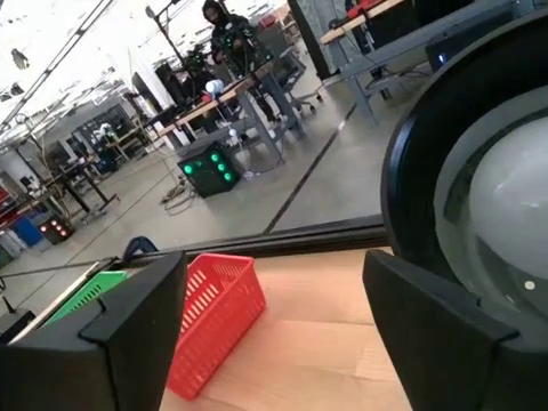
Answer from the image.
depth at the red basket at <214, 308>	1.1 feet
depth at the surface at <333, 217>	7.4 feet
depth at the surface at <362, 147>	9.5 feet
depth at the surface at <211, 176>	12.3 feet
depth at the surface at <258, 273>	1.6 feet
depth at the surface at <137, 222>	14.9 feet
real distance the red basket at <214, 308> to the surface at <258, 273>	0.4 feet
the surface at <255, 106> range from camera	11.4 feet
